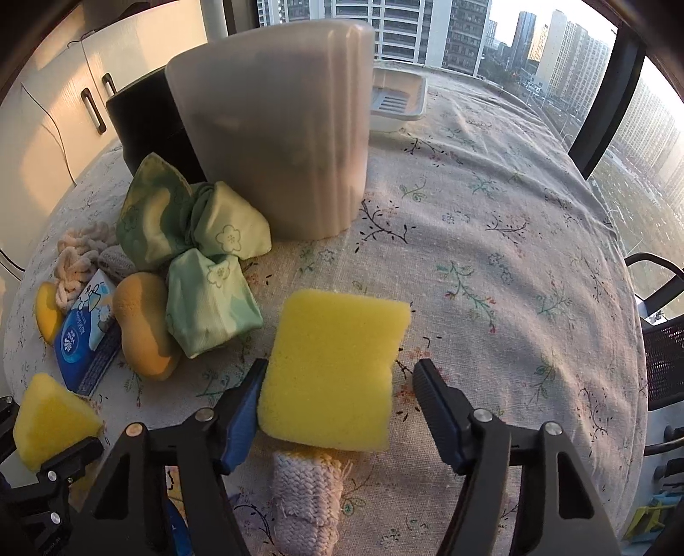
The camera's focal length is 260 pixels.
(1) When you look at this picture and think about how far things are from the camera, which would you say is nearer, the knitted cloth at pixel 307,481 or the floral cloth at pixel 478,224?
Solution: The knitted cloth.
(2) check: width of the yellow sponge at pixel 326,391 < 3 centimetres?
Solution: Nope.
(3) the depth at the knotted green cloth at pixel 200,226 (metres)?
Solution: 0.111 metres.
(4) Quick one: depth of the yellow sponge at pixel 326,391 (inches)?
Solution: 3.7 inches.
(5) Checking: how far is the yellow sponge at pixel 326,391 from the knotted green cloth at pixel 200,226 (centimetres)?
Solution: 9.5 centimetres.
